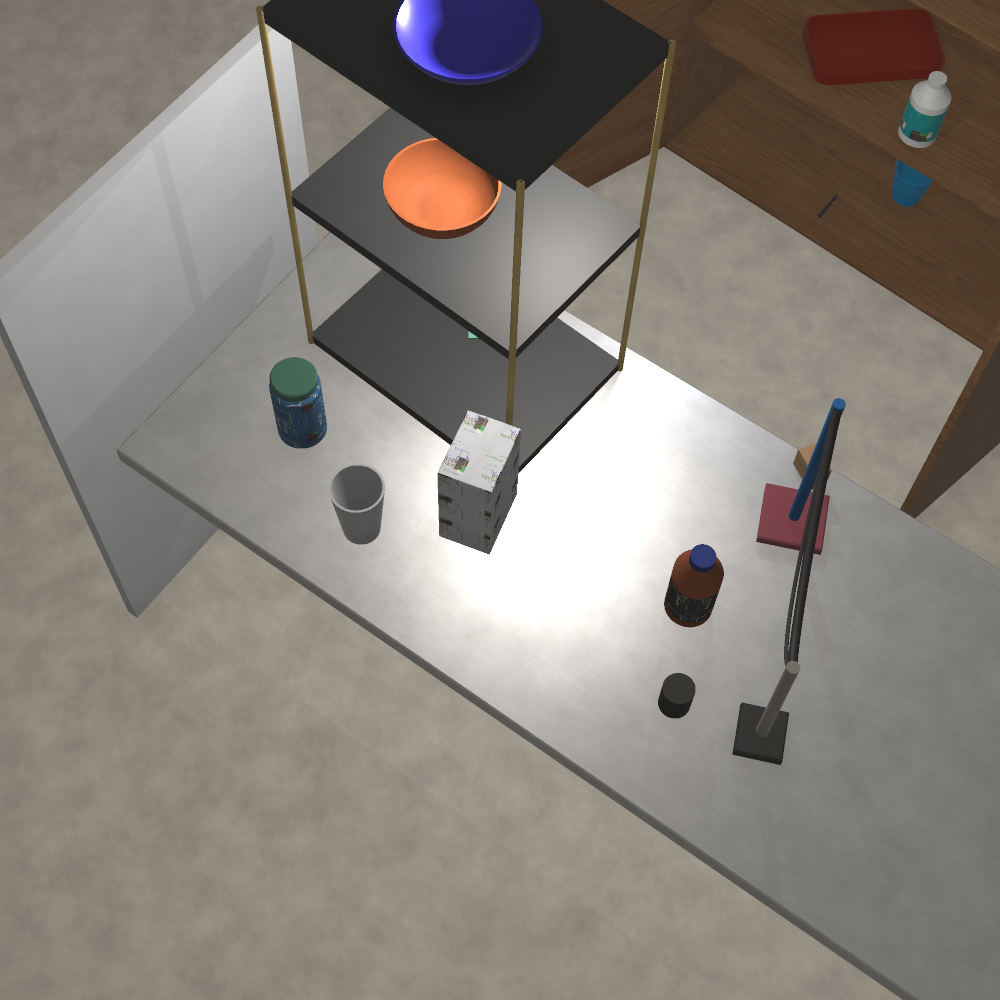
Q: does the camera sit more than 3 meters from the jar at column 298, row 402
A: No.
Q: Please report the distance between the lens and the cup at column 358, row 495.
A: 1.91 meters.
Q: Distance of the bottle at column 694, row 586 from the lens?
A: 1.79 meters.
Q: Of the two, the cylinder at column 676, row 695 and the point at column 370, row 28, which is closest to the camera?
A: The point at column 370, row 28.
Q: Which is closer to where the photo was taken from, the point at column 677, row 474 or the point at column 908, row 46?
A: The point at column 677, row 474.
